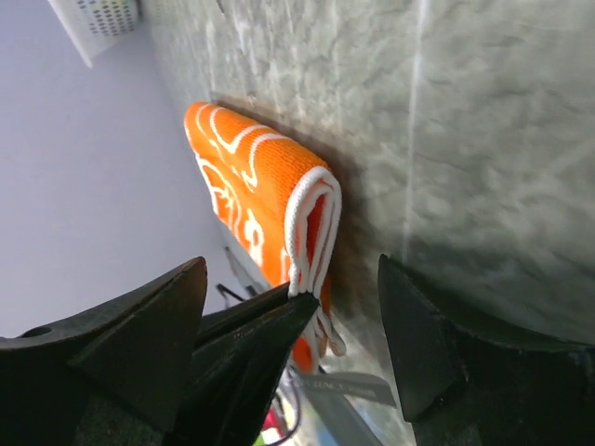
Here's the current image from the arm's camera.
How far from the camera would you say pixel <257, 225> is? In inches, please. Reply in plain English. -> Pixel <257, 225> sits 10.7 inches from the camera.
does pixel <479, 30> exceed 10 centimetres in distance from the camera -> no
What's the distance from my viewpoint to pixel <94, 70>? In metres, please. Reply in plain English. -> Pixel <94, 70> appears at a camera distance of 0.657 metres.
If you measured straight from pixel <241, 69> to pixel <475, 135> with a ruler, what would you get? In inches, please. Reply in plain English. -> The distance of pixel <241, 69> from pixel <475, 135> is about 7.0 inches.
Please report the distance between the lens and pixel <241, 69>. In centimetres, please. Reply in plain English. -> Pixel <241, 69> is at a depth of 22.6 centimetres.
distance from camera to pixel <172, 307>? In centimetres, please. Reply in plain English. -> Along the camera's viewing axis, pixel <172, 307> is 11.0 centimetres out.
